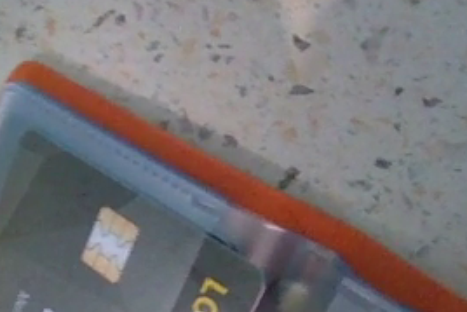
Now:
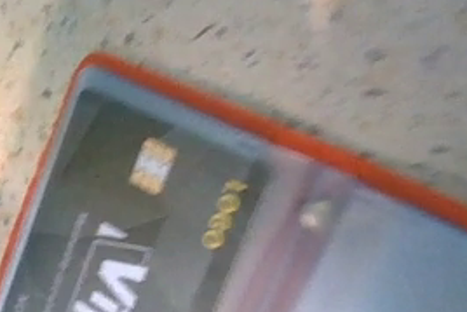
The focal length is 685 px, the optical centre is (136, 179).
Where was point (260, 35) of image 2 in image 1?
[165, 24]
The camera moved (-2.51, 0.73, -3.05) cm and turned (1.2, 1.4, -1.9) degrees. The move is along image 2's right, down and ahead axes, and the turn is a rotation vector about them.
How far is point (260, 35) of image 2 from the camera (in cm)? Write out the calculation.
In image 1: (165, 24)
Lens distortion: small
With the camera's turn undone = (165, 24) rotated by (-1.2, -1.4, 1.9) degrees = (153, 40)
Disparity in x = 153 - 260 = -107 px
Pixels from centre = 153 - 136 = 17 px
Depth = (focal length * move right - pixels from centre * move ahead) / disparity = (685 * (-2.51) - 17 * (-3.05)) / (-107) = (-1719.35 - (-51.85)) / (-107) = -1667.5 / (-107) = 15.6 cm
